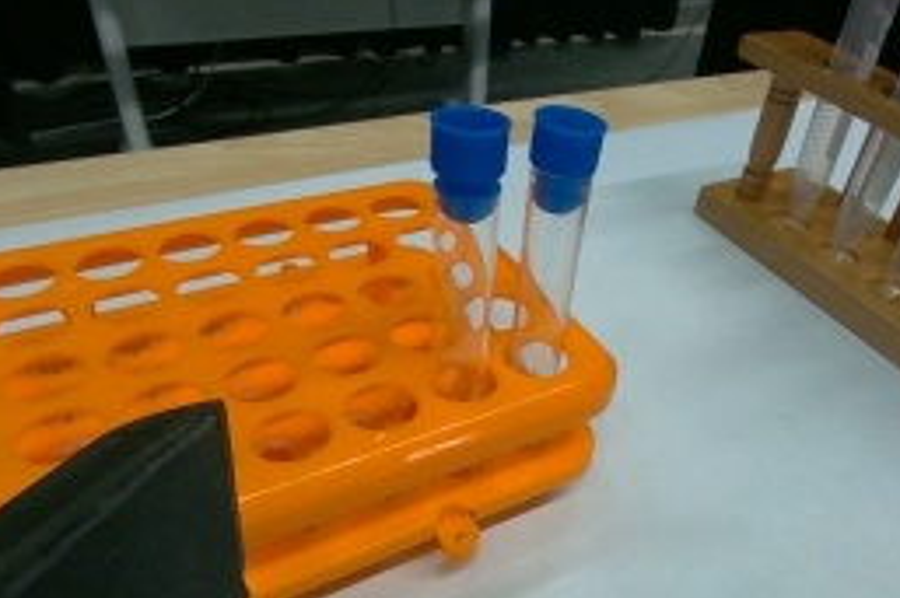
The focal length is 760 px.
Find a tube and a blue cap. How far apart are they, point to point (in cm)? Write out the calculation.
Tube: at (569, 127), depth ≈ 16.1 cm
Blue cap: at (471, 131), depth ≈ 14.7 cm
Difference in the image plane ≈ 2.0 cm
Depth difference = 16.1 - 14.7 = 1.4 cm
Straight-line distance = √(difference in the image plane² + depth difference²) = √(2.0² + 1.4²) = 2.4 cm
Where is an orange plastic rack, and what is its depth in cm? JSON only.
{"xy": [264, 305], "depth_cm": 21.1}
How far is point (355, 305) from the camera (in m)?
0.216
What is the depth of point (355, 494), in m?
0.177
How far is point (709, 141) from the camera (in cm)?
44.7
